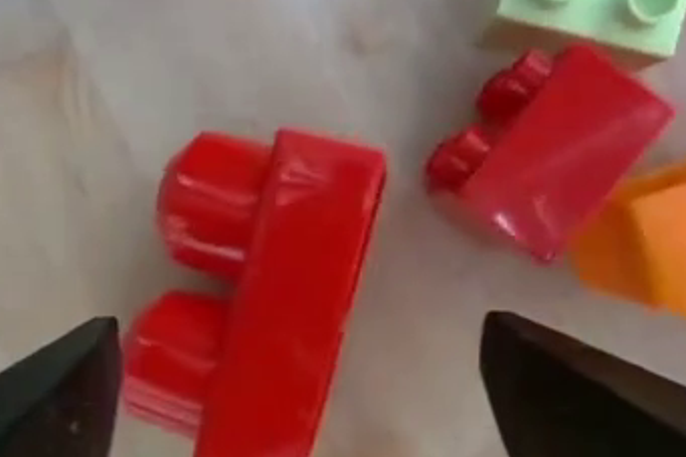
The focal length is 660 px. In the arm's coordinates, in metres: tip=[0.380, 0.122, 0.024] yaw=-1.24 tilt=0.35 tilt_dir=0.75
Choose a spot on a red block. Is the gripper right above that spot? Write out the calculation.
Red block: at (258, 341)
Spot straight below the gripper: (319, 349)
Offset right in the image ≈ -0.010 m
Offset up in the image ≈ 0.001 m
Image right, in the arm's axes = (cos(yaw), sin(yaw)) = (cos(-1.24), sin(-1.24)) = (0.325, -0.946)
Image up, in the arm's axes = (-sin(yaw), cos(yaw)) = (0.946, 0.325)
Move = offset right × image right + offset up × image up = -0.010 × (0.325, -0.946) + 0.001 × (0.946, 0.325) = (-0.002, 0.010) m
Goal = tip + move = (0.380, 0.122) + (-0.002, 0.010) = (0.378, 0.132) m
Distance to move = √((-0.002)² + 0.010²) = 0.010 m
Lined up (within 0.02 m)? 0.010 < 0.02, so yes
